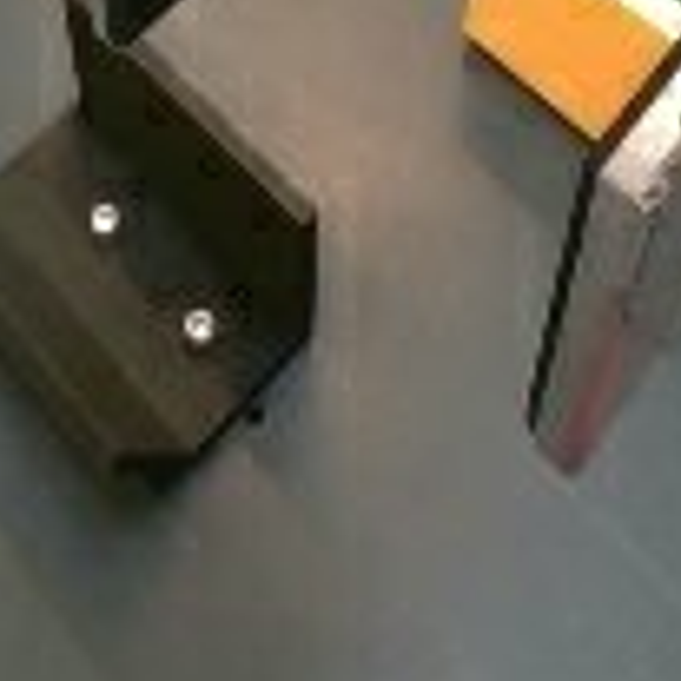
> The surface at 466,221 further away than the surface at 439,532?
Yes
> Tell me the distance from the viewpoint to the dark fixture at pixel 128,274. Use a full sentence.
Seen from the camera, the dark fixture at pixel 128,274 lies at a depth of 36.2 centimetres.
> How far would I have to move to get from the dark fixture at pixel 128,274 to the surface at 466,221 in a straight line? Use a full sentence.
The distance from the dark fixture at pixel 128,274 to the surface at 466,221 is 12.4 centimetres.
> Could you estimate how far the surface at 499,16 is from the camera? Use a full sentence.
The surface at 499,16 lies at roughly 40.7 centimetres from the camera.
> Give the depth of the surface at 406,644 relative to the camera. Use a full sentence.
The distance between the camera and the surface at 406,644 comes out to 31.1 centimetres.
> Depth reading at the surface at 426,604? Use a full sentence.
From the lens, the surface at 426,604 is about 31.6 centimetres away.
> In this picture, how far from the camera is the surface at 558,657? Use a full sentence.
The distance between the lens and the surface at 558,657 is 31.1 centimetres.
